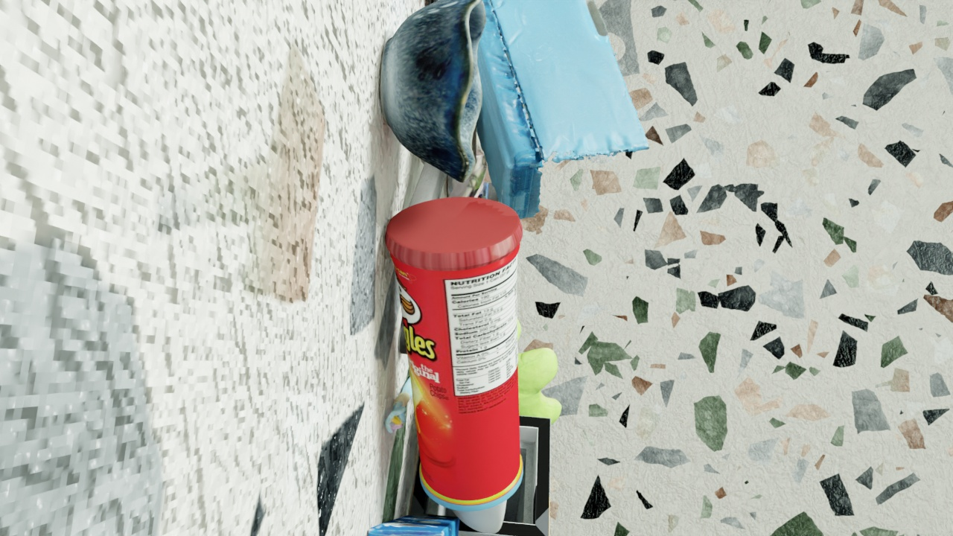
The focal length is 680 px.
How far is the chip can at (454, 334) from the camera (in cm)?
48.0
